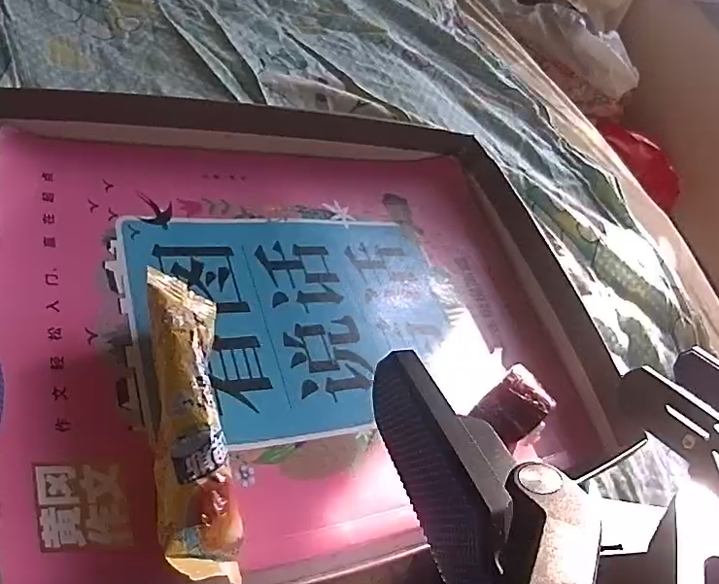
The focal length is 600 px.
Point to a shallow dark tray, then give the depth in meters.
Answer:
(207, 107), 0.292 meters

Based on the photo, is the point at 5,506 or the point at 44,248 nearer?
the point at 5,506

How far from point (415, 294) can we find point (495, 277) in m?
0.07

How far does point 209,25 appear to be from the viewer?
40.0 cm

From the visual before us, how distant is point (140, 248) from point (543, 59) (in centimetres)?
139.6

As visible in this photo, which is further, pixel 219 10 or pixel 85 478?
pixel 219 10

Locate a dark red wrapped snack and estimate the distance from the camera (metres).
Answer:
(518, 398), 0.272 metres

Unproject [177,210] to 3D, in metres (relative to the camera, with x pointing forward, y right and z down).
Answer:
(0.275, -0.086, -0.039)

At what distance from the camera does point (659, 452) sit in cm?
34.6

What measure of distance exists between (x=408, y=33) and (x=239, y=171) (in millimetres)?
363

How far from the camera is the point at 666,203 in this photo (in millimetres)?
1559

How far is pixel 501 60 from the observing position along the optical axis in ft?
2.04

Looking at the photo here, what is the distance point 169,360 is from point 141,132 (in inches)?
5.60

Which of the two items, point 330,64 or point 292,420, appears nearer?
point 292,420

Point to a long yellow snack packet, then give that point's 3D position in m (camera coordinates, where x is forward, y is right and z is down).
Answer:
[192, 428], at (0.186, -0.052, 0.045)

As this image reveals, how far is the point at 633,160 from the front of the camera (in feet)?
4.78

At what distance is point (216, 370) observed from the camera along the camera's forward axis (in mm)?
236

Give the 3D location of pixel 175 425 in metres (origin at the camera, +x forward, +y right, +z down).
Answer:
(0.187, -0.058, 0.045)

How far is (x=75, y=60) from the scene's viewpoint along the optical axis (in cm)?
31.0

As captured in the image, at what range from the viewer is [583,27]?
1.35 metres
